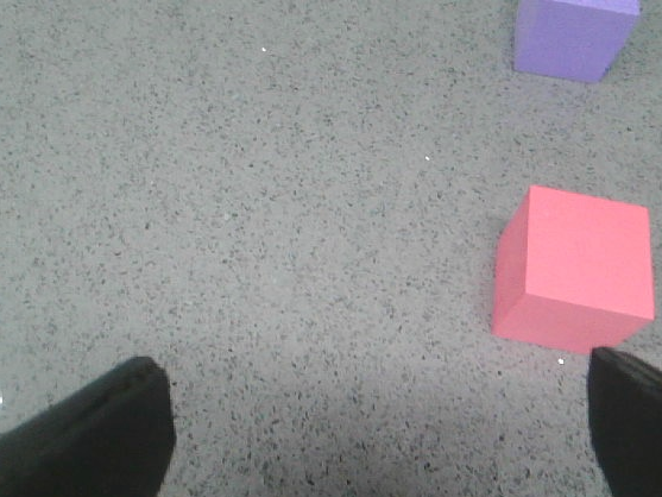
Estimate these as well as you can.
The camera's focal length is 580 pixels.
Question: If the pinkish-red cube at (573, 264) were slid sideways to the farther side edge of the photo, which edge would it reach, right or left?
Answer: Left

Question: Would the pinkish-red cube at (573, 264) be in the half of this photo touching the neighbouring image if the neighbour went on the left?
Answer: No

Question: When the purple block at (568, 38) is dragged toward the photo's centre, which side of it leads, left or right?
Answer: Left

